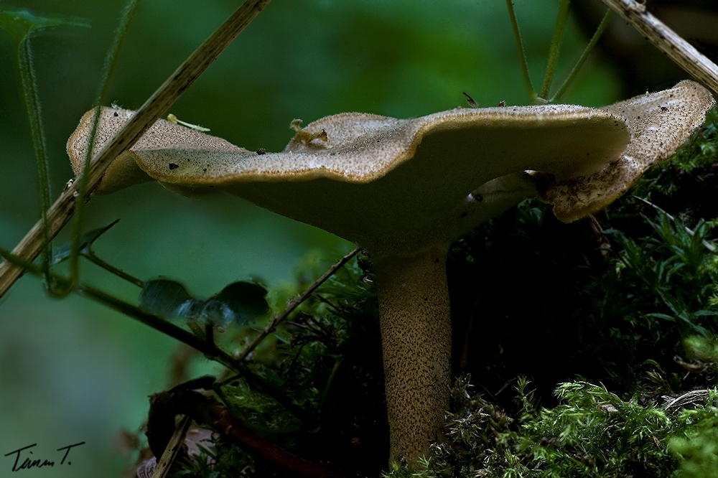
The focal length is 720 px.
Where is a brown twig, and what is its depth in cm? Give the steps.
Location: (294, 305)
Edges: (237, 359), (359, 247)
Apparent size = sqrt((359 - 237)^2 + (359 - 247)^2) = 166 px
Real size: about 2.4 cm
Depth = focal length * real size / apparent size = 720 * 2.4 / 166 = 10.4 cm
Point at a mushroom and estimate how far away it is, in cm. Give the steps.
Location: (419, 197)
Edges: (98, 192), (701, 122)
Apparent size = sqrt((701 - 98)^2 + (192 - 122)^2) = 607 px
Real size: about 6.9 cm
Depth = focal length * real size / apparent size = 720 * 6.9 / 607 = 8.2 cm
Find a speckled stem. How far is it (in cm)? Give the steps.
Location: (416, 347)
Edges: (413, 254), (416, 461)
Apparent size = sqrt((416 - 413)^2 + (461 - 254)^2) = 207 px
Real size: about 2.7 cm
Depth = focal length * real size / apparent size = 720 * 2.7 / 207 = 9.4 cm
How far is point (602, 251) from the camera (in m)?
0.11
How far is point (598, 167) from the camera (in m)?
0.08
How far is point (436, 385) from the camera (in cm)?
9.1
